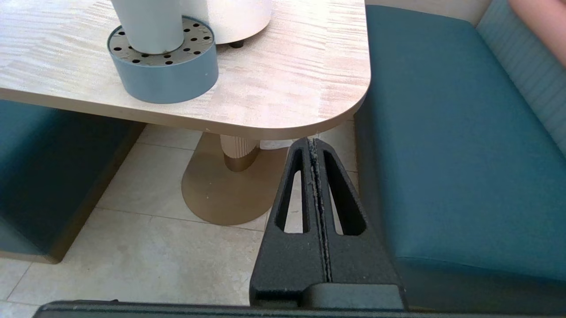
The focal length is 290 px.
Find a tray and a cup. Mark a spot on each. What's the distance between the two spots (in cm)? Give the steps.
Tray: at (163, 66), depth ≈ 30.2 cm
Cup: at (148, 24), depth ≈ 29.0 cm
Difference in the image plane ≈ 4.1 cm
Depth difference = 30.2 - 29.0 = 1.2 cm
Total distance = √(difference in the image plane² + depth difference²) = √(4.1² + 1.2²) = 4.3 cm
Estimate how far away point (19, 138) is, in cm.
68.1
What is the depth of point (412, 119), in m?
0.832
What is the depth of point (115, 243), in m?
0.960
